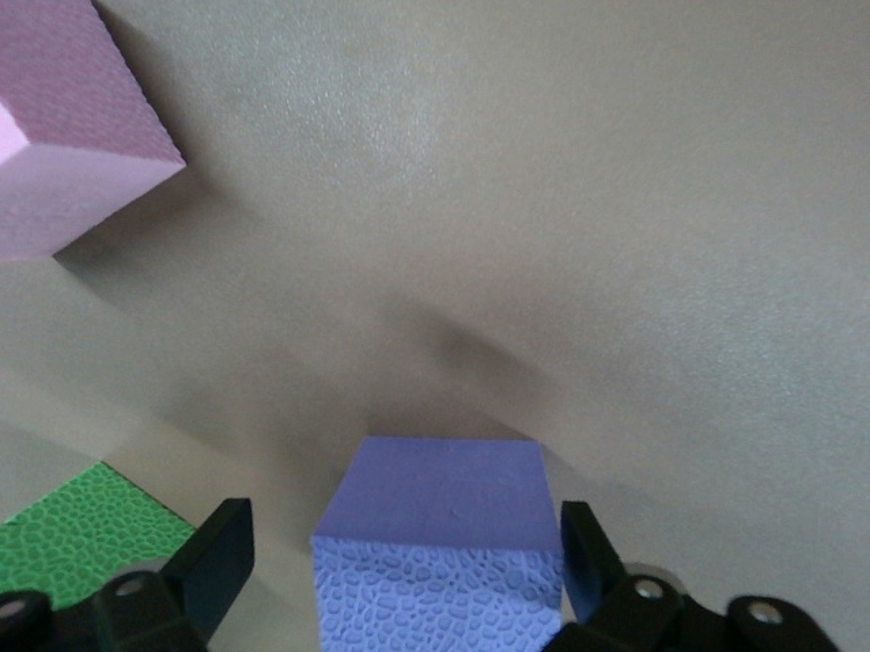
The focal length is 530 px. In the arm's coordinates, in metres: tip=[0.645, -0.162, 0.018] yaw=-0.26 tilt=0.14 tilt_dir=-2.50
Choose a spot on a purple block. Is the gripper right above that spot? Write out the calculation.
Purple block: pixel (437, 542)
Spot straight below the gripper: (406, 530)
Offset right in the image ≈ 0.013 m
Offset up in the image ≈ 0.019 m (as if seen from straight overhead; perspective puts the point's pixel below the landing spot)
Image right, in the arm's axes = (cos(yaw), sin(yaw)) = (cos(-0.26), sin(-0.26)) = (0.966, -0.257)
Image up, in the arm's axes = (-sin(yaw), cos(yaw)) = (0.257, 0.966)
Move = offset right × image right + offset up × image up = 0.013 × (0.966, -0.257) + 0.019 × (0.257, 0.966) = (0.017, 0.015) m
Goal = tip + move = (0.645, -0.162) + (0.017, 0.015) = (0.662, -0.147) m
Length of the move = √(0.017² + 0.015²) = 0.023 m
Lined up (within 0.02 m)? 0.023 ≥ 0.02, so no
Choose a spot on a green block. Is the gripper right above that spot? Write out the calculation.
Green block: pixel (98, 526)
Spot straight below the gripper: (406, 530)
Offset right in the image ≈ -0.107 m
Offset up in the image ≈ -0.005 m
Image right, in the arm's axes = (cos(yaw), sin(yaw)) = (cos(-0.26), sin(-0.26)) = (0.966, -0.257)
Image up, in the arm's axes = (-sin(yaw), cos(yaw)) = (0.257, 0.966)
Move = offset right × image right + offset up × image up = -0.107 × (0.966, -0.257) + (-0.005) × (0.257, 0.966) = (-0.105, 0.023) m
Goal = tip + move = (0.645, -0.162) + (-0.105, 0.023) = (0.540, -0.139) m
Length of the move = √((-0.105)² + 0.023²) = 0.107 m
Lined up (within 0.02 m)? 0.107 ≥ 0.02, so no
